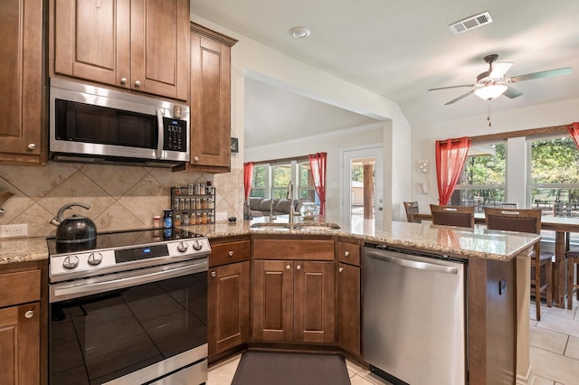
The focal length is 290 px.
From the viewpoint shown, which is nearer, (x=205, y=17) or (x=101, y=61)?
(x=101, y=61)

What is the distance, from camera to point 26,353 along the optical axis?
1308 millimetres

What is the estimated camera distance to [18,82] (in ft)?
4.97

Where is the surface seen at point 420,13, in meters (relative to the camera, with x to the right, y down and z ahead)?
(1.13, -1.56, 2.50)

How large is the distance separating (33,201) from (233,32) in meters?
2.17

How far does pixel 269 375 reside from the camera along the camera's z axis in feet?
6.36

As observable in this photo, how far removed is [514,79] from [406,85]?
1430 mm

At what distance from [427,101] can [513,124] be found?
4.11 feet

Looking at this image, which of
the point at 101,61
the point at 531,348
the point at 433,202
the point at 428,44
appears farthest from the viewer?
the point at 433,202

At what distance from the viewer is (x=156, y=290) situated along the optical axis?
1.62 meters

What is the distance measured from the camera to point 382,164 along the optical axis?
5293 millimetres

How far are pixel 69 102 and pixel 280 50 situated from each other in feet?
7.11

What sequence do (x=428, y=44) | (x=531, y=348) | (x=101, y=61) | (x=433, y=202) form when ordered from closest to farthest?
(x=101, y=61) → (x=531, y=348) → (x=428, y=44) → (x=433, y=202)

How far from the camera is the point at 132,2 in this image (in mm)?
1885

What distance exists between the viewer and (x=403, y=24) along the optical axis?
2.67 metres

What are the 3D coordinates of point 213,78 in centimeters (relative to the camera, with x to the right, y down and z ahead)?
(-62, -93, 234)

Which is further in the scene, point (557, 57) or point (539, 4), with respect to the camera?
point (557, 57)

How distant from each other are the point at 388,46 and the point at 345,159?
121 inches

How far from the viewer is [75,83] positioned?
5.47ft

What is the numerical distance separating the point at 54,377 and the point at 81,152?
3.78ft

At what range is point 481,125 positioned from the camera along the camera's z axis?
4.61 metres

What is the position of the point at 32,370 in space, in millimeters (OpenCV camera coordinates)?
(-1179, 814, 1321)

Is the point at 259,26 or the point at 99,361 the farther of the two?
the point at 259,26
